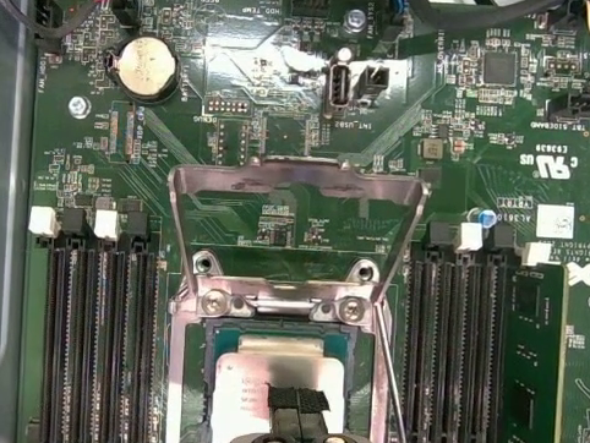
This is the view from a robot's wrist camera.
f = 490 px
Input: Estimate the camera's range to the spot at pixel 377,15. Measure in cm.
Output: 17 cm
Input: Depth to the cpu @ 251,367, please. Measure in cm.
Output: 16 cm
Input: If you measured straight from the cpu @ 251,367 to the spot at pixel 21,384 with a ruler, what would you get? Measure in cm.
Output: 8 cm
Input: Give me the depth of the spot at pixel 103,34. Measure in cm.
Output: 17 cm
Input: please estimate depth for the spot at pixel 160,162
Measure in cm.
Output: 17 cm
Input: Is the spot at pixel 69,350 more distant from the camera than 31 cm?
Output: No
